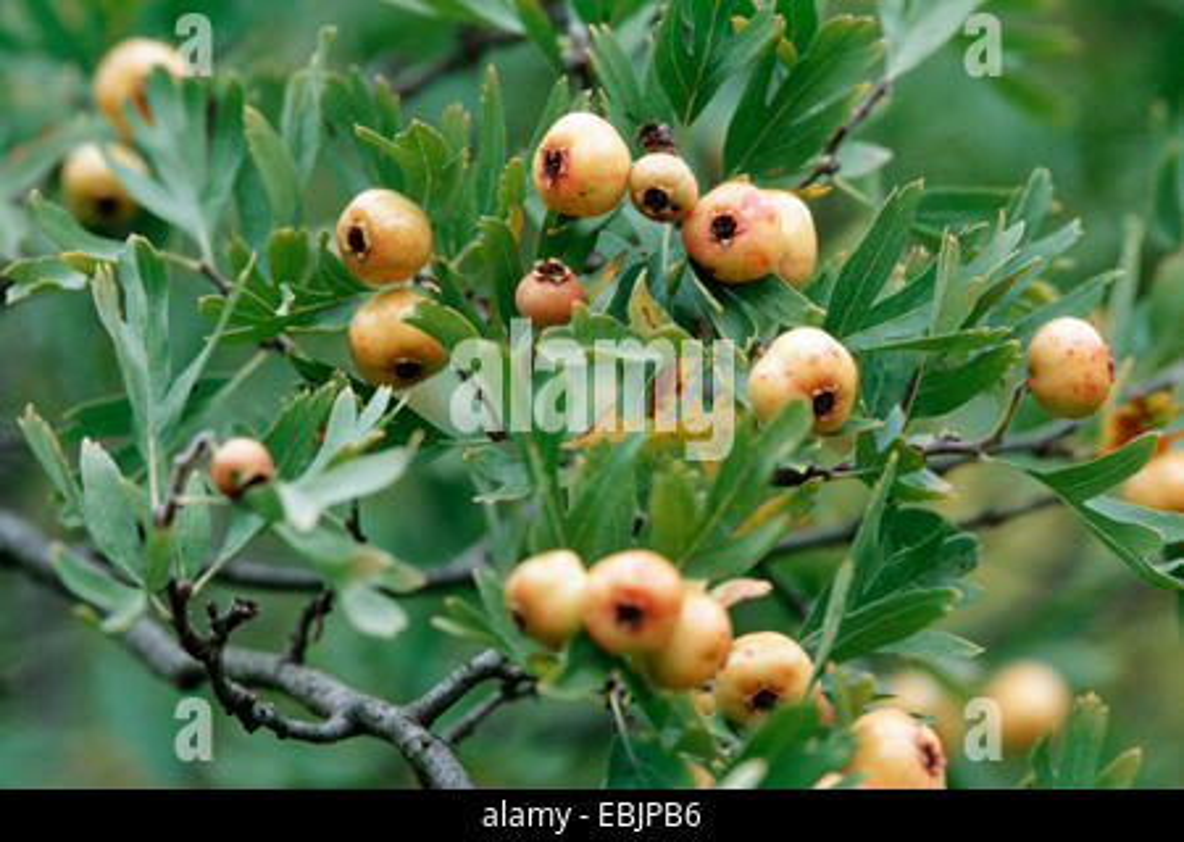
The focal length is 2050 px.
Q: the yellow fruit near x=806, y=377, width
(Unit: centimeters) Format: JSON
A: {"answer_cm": 1.6}
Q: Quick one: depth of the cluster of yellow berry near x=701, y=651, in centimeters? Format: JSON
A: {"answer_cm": 30.3}
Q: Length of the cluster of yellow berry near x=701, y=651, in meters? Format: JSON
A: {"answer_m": 0.069}
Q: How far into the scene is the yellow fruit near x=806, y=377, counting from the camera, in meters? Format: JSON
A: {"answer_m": 0.326}
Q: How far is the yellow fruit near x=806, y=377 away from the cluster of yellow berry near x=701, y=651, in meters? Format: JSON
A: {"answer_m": 0.050}
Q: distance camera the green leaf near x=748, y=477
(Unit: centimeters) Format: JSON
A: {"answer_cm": 30.7}
